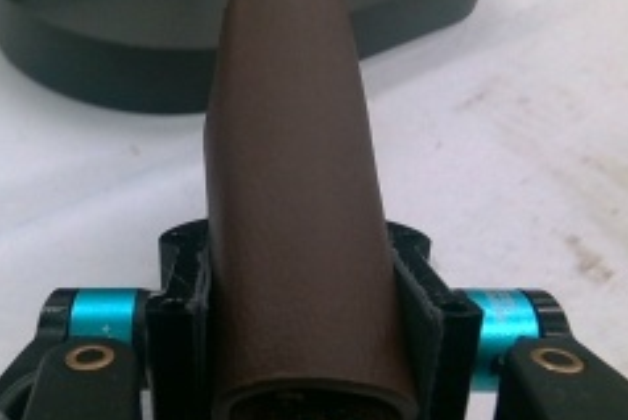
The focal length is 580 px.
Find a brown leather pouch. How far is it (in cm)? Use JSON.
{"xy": [310, 360], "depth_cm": 7.8}
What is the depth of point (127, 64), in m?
0.21
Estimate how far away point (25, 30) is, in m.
0.22
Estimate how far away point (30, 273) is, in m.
0.17
